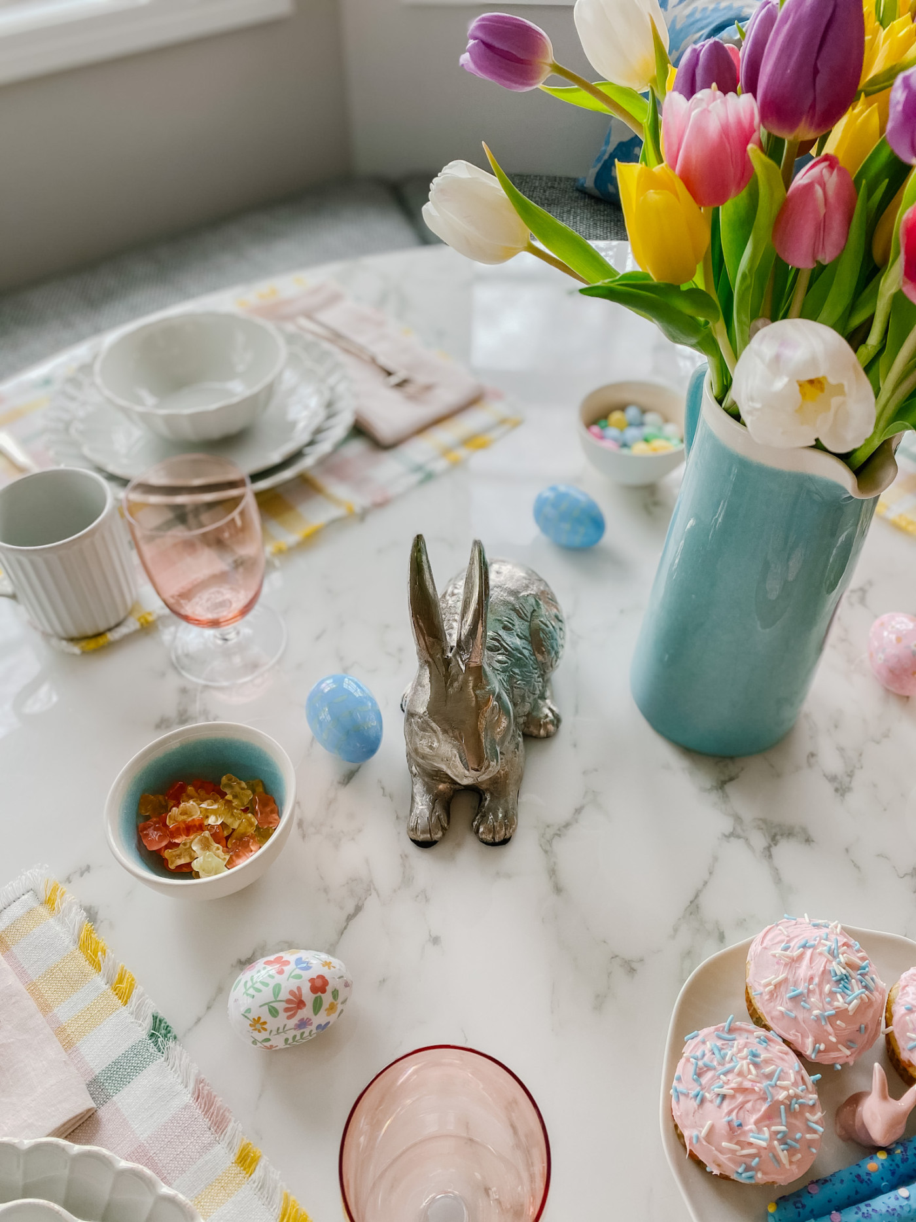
Compare the teal ceramic pitcher with the pink linen napkin at (396, 353): which one is closer to the camera?
The teal ceramic pitcher.

camera to the silver bunny figurine distance pls
Don't use digits.
Sixty-three centimetres.

Please tell me the depth of the pink frosted cupcake at (745, 1105) as seen from the camera. Don't use digits.
Fifty-six centimetres.

